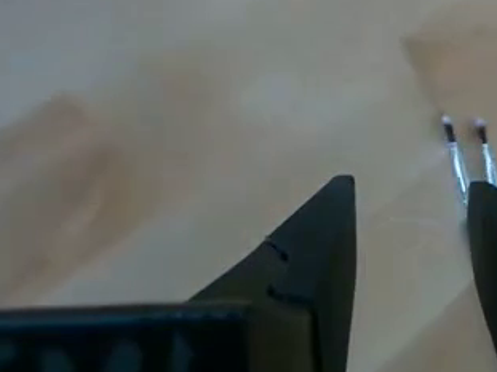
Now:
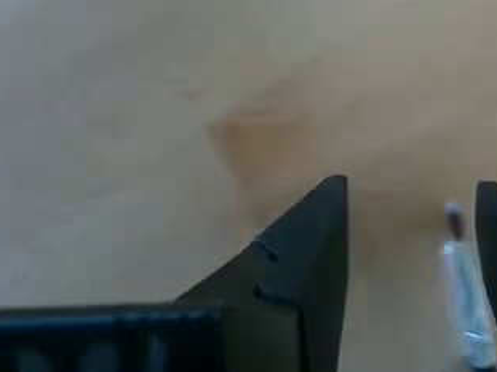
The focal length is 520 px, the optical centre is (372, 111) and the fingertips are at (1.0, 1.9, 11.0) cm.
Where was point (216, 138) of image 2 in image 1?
[404, 46]
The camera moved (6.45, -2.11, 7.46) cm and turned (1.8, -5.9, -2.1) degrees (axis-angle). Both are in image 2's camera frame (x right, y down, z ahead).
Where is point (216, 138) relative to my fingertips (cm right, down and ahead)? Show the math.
Same point in image 1: (404, 46)
Lens distortion: small
Without the rotation = (404, 46) rotated by (-1.8, 5.9, 2.1) degrees = (460, 64)
Shift in x = 460 - 216 = 244 px
Pixels from centre = 460 - 372 = 88 px
Depth = (focal length · move right - pixels from centre · move ahead) / shift = (520 · 6.45 - 88 · 7.46) / 244 = (3354 - 656.48) / 244 = 2697.52 / 244 = 11.1 cm
Right of the camera = (x - centre x) · depth / focal length = (216 - 372) · 11.1 / 520 = -3.3 cm
Down from the camera = (y - centre y) · depth / focal length = (138 - 111) · 11.1 / 520 = 0.6 cm
Offset = (right, down, depth) - fingertips = (-3.3, 0.6, 11.1) - (1.0, 1.9, 11.0) = (-4.3, -1.3, 0.1) cm
Between the fingers? maybe
